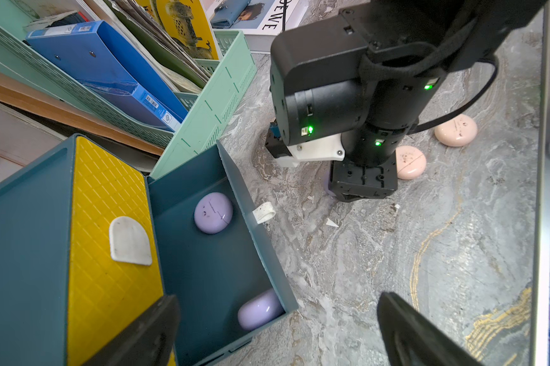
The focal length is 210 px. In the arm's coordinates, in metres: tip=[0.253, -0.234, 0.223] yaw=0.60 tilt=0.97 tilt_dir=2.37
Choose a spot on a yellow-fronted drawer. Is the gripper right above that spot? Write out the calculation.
Yellow-fronted drawer: pixel (111, 190)
Spot straight below the gripper: (323, 297)
Error right in the picture ≈ -0.148 m
Error up in the picture ≈ 0.076 m
Picture right, in the arm's axes = (cos(yaw), sin(yaw)) = (cos(0.60), sin(0.60)) = (0.825, 0.565)
Picture up, in the arm's axes = (-sin(yaw), cos(yaw)) = (-0.565, 0.825)
Move = error right × picture right + error up × picture up = -0.148 × (0.825, 0.565) + 0.076 × (-0.565, 0.825) = (-0.165, -0.021) m
New position = tip + move = (0.253, -0.234) + (-0.165, -0.021) = (0.088, -0.255) m
Length of the move = √((-0.165)² + (-0.021)²) = 0.166 m
Lined up (within 0.02 m)? 0.166 ≥ 0.02, so no
